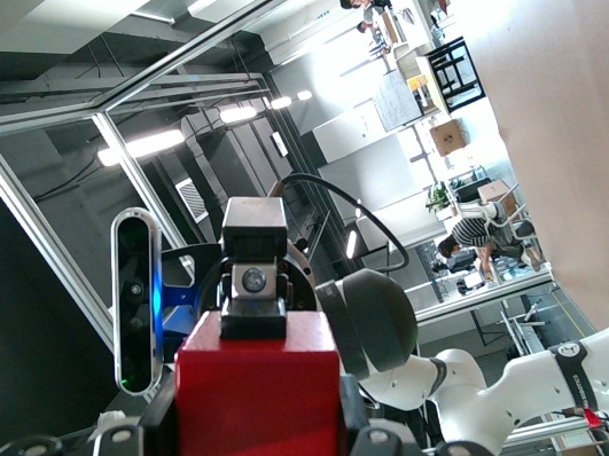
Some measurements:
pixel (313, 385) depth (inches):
5.3
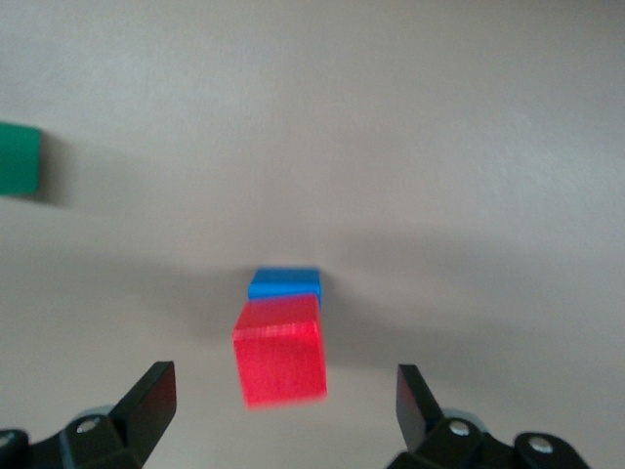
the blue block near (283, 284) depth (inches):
10.3
